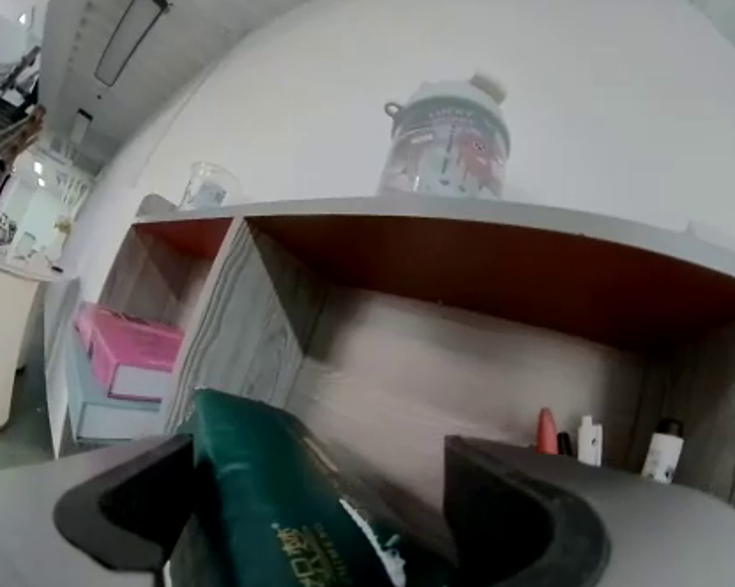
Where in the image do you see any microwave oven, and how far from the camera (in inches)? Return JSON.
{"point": null, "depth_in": null}
Can the camera see the shelf right now? Return JSON.
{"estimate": true}
